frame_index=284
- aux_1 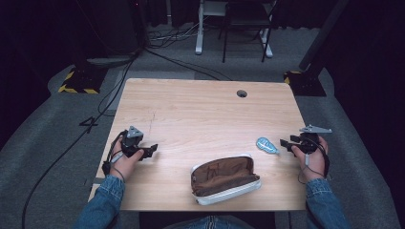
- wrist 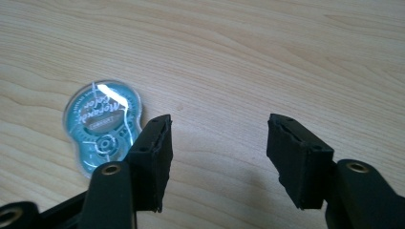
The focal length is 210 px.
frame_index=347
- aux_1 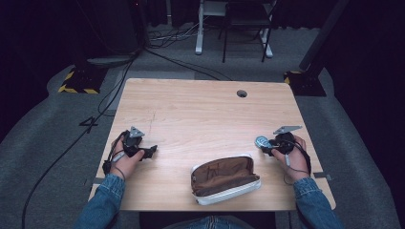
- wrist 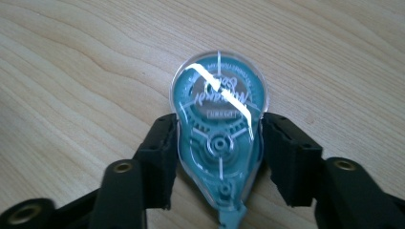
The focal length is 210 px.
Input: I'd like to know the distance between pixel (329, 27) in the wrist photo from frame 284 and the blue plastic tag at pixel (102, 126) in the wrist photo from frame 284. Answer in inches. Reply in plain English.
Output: The vector from pixel (329, 27) in the wrist photo from frame 284 to the blue plastic tag at pixel (102, 126) in the wrist photo from frame 284 has a length of 8.0 in.
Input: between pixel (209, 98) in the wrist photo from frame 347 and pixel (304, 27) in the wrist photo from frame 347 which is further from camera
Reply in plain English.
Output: Between pixel (209, 98) in the wrist photo from frame 347 and pixel (304, 27) in the wrist photo from frame 347, the object deeper in the scene is pixel (304, 27) in the wrist photo from frame 347.
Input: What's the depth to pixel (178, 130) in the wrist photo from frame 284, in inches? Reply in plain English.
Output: The camera sees pixel (178, 130) in the wrist photo from frame 284 at a depth of 5.6 in.
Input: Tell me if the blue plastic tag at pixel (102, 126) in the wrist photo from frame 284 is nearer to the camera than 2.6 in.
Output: no
